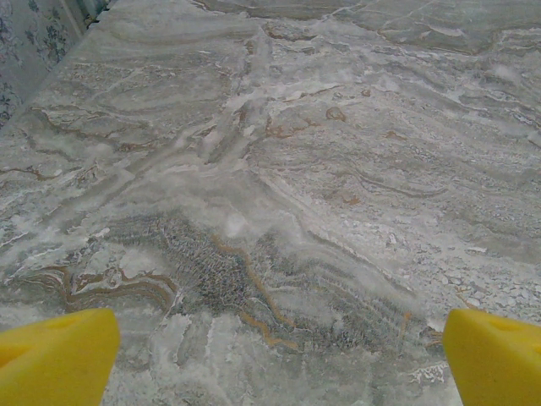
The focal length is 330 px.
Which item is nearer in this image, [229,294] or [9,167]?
[229,294]

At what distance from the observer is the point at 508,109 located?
0.741ft

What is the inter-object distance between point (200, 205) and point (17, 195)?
0.378ft

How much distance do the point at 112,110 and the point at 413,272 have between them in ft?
0.759

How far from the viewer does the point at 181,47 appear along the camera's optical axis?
11.63 inches

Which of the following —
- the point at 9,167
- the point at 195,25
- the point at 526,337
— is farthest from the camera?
the point at 195,25

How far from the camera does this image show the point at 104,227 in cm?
18.3

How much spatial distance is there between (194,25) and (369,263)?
28.3cm

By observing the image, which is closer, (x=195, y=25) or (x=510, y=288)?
(x=510, y=288)

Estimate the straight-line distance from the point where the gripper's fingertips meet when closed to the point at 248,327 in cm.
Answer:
6.0

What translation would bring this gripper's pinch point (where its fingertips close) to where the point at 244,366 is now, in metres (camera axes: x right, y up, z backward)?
(-0.014, -0.033, -0.045)

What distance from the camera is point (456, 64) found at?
0.854 ft

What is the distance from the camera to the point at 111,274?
16.6cm

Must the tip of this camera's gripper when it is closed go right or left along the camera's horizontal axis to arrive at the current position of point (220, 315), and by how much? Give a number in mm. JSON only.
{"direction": "left", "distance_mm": 26}

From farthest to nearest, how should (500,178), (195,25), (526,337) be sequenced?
(195,25) → (500,178) → (526,337)

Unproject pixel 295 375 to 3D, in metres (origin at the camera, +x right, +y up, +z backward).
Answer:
(0.009, -0.071, -0.135)

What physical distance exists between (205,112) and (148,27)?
0.153 m

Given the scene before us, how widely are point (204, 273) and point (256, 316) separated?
0.113ft

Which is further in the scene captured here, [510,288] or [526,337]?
[510,288]

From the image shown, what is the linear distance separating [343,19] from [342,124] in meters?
0.152

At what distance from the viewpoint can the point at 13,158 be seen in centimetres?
22.0

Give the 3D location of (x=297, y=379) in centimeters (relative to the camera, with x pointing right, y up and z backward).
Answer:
(1.0, -7.2, -13.4)

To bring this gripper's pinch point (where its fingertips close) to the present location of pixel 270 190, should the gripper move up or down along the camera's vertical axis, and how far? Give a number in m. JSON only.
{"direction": "up", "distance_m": 0.042}

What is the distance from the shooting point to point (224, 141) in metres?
0.220

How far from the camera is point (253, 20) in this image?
0.318 m

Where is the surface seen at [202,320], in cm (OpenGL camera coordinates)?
(-3.3, -5.3, -15.1)

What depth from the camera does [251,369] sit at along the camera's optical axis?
0.138 metres
